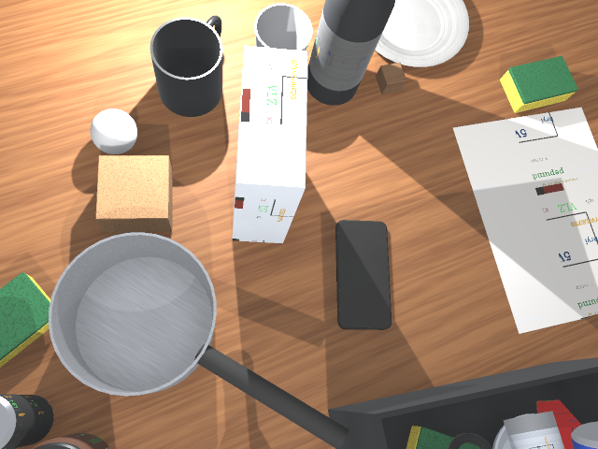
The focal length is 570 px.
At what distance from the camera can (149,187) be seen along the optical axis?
0.676 metres

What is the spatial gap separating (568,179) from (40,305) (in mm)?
716

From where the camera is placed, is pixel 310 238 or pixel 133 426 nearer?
pixel 133 426

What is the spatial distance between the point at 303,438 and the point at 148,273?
0.270 meters

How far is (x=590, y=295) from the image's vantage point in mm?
774

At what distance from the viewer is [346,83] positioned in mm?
751

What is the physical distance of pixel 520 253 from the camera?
2.553ft

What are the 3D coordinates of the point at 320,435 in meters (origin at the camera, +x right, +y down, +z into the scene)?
(0.022, 0.207, 0.565)

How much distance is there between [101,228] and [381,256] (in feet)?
1.166

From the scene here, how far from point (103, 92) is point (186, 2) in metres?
0.182

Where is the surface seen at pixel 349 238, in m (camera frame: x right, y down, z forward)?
(0.066, 0.018, 0.744)

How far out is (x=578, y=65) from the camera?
0.881 metres

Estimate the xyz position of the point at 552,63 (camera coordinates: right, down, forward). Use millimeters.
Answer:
(368, -234, 834)

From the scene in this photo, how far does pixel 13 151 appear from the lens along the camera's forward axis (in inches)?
28.64

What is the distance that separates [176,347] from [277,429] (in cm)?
15.4

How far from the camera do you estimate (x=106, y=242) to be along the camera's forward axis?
0.619 meters

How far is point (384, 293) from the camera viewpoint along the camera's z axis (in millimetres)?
729

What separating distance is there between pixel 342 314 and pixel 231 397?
6.53 inches

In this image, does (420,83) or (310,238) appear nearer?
(310,238)

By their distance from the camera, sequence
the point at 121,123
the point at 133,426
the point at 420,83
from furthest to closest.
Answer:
the point at 420,83 → the point at 121,123 → the point at 133,426

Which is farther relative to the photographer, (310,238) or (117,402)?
(310,238)

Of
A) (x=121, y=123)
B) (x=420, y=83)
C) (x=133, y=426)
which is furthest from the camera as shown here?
(x=420, y=83)

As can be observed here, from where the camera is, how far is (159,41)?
713 mm
